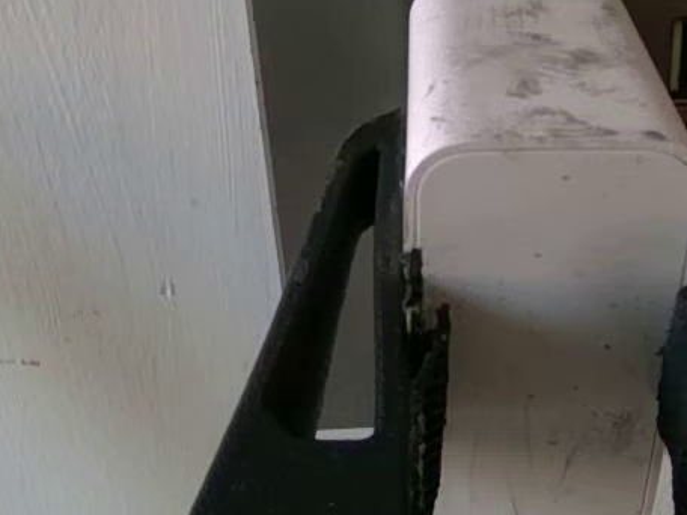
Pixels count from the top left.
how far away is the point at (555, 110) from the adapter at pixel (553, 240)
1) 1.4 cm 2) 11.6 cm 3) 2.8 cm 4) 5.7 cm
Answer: 1
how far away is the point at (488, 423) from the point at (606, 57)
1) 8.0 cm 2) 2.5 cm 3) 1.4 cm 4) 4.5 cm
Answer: 4
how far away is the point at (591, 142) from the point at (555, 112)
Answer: 0.7 cm
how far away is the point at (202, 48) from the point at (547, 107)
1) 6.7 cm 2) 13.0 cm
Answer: 1
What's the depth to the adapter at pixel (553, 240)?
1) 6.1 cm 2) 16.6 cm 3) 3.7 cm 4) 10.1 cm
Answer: 4
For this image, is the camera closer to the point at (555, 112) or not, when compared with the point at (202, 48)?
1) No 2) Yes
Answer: 2
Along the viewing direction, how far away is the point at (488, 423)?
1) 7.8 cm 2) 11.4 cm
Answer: 2
